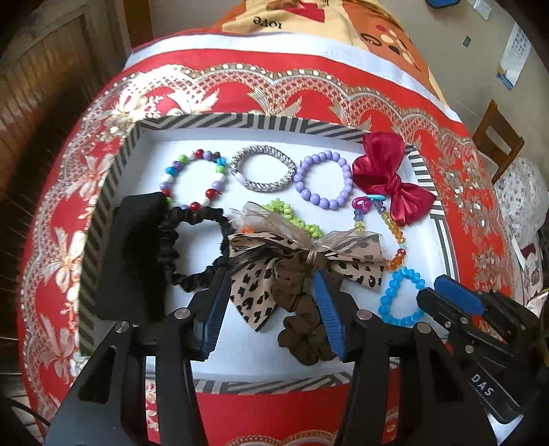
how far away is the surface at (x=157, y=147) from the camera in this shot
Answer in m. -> 0.196 m
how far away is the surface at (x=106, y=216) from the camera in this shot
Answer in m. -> 0.140 m
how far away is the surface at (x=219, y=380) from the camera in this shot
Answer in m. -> 0.114 m
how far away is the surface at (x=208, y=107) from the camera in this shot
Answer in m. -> 0.228 m
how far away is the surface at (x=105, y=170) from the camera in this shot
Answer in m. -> 0.183 m
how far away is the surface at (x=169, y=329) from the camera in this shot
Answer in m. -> 0.066 m
